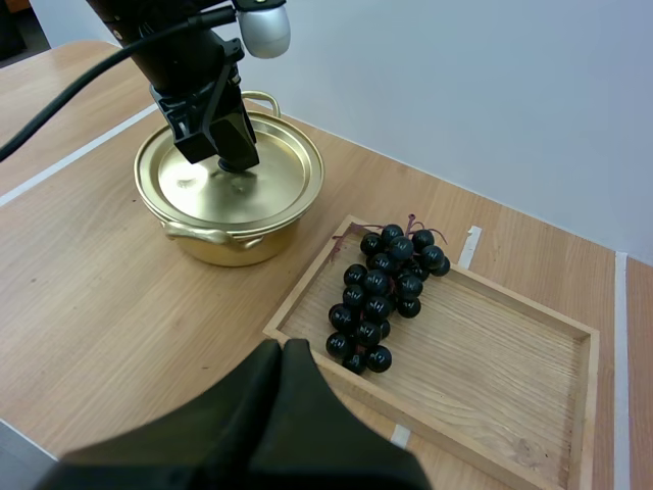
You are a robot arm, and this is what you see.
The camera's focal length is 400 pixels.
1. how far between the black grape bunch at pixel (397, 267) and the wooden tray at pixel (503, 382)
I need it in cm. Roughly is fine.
13 cm
